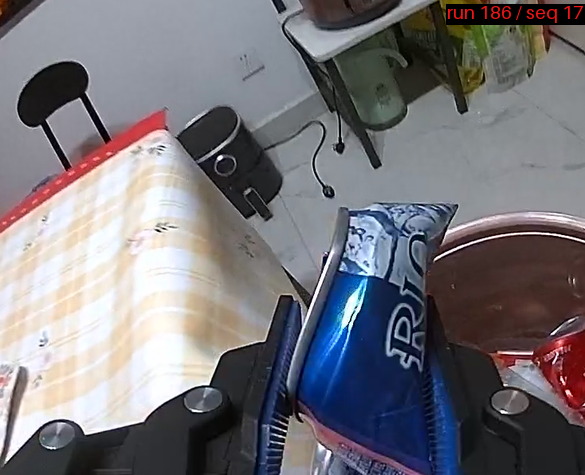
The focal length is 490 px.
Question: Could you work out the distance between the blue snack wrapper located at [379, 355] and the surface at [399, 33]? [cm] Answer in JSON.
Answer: {"answer_cm": 157.5}

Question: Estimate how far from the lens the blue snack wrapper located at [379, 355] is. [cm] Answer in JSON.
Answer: {"answer_cm": 9.6}

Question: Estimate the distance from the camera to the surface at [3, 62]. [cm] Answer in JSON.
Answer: {"answer_cm": 124.4}

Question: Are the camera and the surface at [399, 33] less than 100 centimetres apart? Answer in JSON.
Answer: {"answer": false}

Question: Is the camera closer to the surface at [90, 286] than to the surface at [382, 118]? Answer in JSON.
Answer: {"answer": true}

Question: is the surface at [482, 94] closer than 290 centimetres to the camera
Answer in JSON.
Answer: {"answer": true}

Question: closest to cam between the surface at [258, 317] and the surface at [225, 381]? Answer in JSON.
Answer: {"answer": "surface at [225, 381]"}

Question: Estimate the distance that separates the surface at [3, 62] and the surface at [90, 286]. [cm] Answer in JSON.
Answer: {"answer_cm": 115.7}

